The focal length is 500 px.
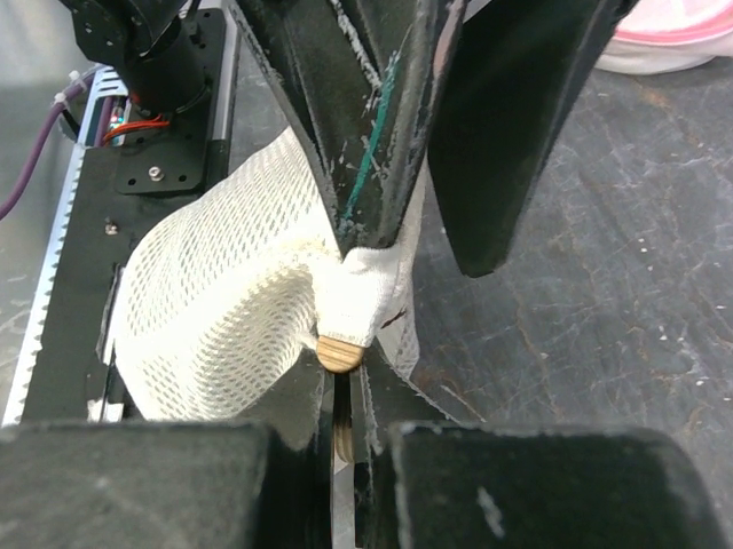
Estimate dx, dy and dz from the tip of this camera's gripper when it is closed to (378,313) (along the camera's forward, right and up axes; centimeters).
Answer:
(-3.5, 0.9, 0.8)

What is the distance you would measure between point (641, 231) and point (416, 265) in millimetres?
155

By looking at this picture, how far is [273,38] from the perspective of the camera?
0.109 m

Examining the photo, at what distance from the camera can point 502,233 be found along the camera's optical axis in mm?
139

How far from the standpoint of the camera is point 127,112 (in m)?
0.410

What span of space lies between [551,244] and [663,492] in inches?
12.96

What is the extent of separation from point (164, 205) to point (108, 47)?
111mm

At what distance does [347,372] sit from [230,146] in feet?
1.082

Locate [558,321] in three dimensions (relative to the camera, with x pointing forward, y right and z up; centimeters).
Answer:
(31.8, 12.2, -3.0)

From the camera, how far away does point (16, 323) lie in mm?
337

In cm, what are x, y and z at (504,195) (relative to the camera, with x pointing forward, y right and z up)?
(13.5, 3.7, 2.2)

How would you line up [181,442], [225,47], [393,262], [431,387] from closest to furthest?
1. [181,442]
2. [393,262]
3. [431,387]
4. [225,47]

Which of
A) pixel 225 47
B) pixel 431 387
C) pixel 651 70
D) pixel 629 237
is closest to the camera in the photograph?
pixel 431 387

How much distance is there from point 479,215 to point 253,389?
88 millimetres

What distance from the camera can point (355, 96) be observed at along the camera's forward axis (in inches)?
4.05

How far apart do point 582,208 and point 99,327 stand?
344 millimetres

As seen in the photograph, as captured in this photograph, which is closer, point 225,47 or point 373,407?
point 373,407

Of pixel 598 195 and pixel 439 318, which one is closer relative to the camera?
pixel 439 318

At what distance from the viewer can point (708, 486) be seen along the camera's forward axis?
0.275 meters

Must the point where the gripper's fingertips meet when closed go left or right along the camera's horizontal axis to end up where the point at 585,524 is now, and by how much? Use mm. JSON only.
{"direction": "right", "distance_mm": 20}

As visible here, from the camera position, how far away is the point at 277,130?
1.301 ft

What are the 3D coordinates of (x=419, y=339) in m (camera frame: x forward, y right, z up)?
(0.319, 0.034, -0.041)

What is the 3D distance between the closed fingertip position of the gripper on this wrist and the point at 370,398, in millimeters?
62

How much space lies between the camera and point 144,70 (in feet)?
1.149

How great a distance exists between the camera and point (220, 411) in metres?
0.161

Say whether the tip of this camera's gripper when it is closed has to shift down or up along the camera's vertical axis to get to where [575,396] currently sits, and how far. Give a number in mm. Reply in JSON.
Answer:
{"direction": "down", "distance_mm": 56}

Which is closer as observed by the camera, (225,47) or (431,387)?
(431,387)
